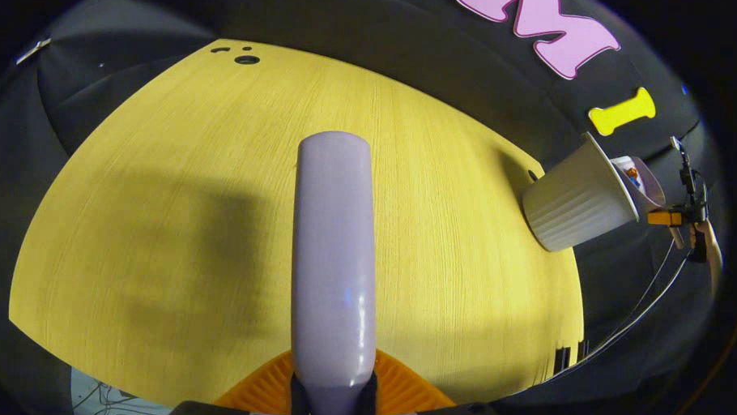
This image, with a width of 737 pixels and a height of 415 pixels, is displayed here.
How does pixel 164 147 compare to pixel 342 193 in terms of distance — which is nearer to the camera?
pixel 342 193

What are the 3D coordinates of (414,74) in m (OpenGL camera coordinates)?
(0.130, 0.389, -0.585)

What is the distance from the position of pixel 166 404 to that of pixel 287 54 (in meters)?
0.728

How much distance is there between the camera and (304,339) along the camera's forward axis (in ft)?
0.308

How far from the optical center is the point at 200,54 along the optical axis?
0.385 meters

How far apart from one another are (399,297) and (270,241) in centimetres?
16.2

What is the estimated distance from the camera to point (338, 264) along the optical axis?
107 millimetres

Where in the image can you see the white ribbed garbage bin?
(578,205)

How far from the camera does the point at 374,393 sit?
0.263 ft

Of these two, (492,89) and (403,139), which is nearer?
(403,139)

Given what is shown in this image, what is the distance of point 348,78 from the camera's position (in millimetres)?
519

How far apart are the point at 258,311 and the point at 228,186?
6.33 inches

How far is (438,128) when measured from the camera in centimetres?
55.1

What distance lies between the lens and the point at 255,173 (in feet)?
0.940

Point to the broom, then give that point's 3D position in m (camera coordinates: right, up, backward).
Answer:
(333, 262), at (-0.015, -0.026, -0.107)

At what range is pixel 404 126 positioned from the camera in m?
0.485

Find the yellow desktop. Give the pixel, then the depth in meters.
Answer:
[153, 262], 0.179 meters

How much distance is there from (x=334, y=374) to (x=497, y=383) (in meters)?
0.361

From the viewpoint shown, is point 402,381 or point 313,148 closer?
point 402,381

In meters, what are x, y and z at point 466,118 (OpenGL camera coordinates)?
(0.292, 0.296, -0.680)
